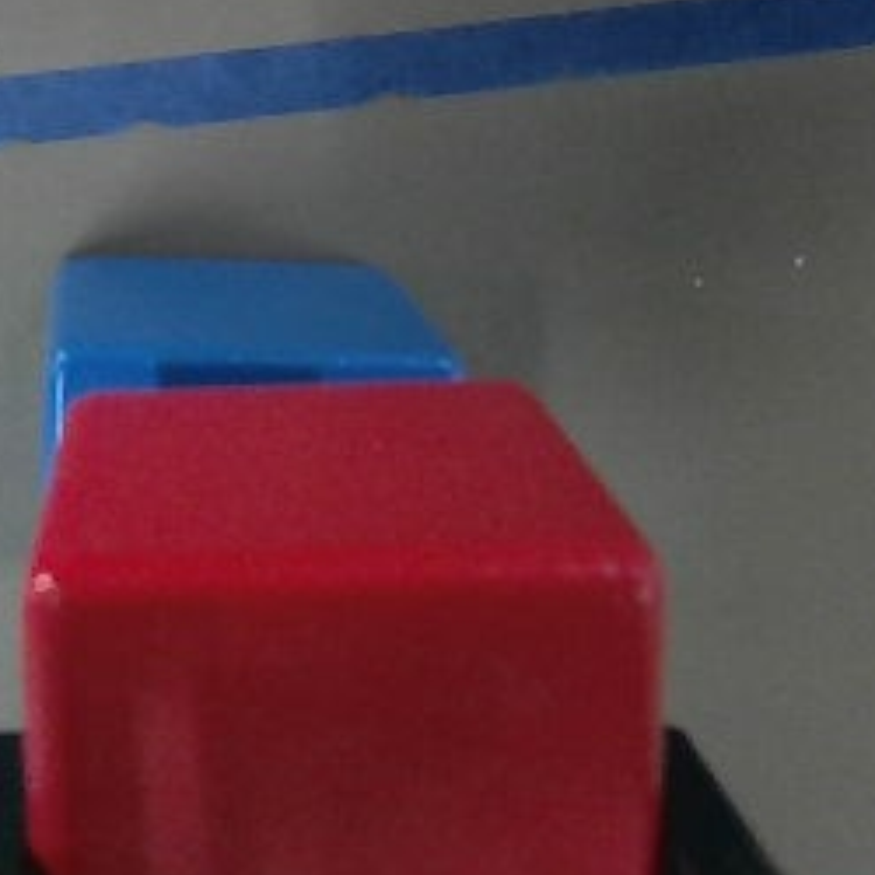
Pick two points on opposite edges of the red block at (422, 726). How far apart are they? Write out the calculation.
Physical size ≈ 4.9 cm
Edges: (29, 726), (659, 726)
Size in the image = 659 - 29 = 630 px
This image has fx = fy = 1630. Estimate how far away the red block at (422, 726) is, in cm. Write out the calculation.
Distance = focal length * physical size / size in the image = 1630 * 4.9 / 630 = 12.7 cm
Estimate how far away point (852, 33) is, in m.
0.235
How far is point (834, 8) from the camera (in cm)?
23.4
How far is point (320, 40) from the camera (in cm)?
23.0
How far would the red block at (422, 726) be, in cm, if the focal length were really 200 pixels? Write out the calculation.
Distance = focal length * physical size / size in the image = 200 * 4.9 / 630 = 1.6 cm
